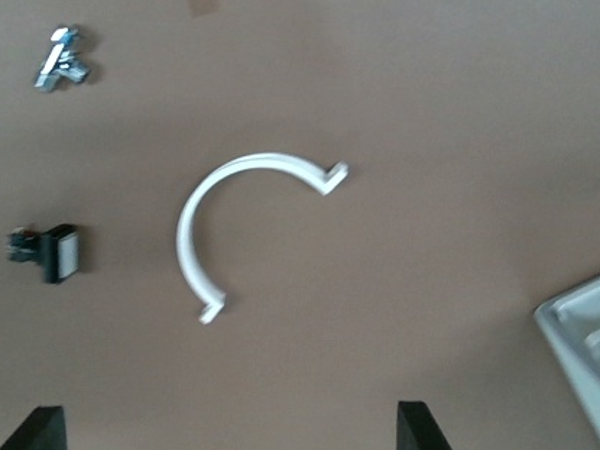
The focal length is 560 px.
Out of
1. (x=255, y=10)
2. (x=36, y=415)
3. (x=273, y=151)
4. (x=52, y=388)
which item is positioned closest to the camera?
(x=36, y=415)

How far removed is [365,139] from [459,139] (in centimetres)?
8.4

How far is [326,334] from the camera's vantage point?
56.9cm

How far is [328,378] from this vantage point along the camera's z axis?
58.6cm

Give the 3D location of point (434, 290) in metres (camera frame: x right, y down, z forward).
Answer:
(0.130, 0.063, 0.556)

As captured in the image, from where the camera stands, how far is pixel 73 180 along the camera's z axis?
509 mm

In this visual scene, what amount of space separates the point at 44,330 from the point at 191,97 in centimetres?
28.3

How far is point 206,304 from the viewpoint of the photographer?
1.818 feet

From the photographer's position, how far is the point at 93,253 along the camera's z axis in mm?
533

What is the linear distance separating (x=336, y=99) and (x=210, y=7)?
0.13m

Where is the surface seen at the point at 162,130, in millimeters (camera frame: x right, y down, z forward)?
(-124, -85, 497)

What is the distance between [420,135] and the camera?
506mm

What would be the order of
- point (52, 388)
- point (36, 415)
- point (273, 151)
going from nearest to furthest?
point (36, 415) < point (273, 151) < point (52, 388)

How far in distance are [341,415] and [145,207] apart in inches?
11.79

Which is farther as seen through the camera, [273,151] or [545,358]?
[545,358]

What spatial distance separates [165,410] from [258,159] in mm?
290

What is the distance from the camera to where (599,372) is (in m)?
0.46

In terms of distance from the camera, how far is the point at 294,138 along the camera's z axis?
19.81 inches

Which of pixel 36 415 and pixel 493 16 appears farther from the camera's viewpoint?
pixel 493 16

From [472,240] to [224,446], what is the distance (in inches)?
13.34

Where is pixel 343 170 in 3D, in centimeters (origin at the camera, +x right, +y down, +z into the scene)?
(3.8, -4.9, 50.0)

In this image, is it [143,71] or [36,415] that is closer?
[36,415]

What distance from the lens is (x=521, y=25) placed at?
0.48 m
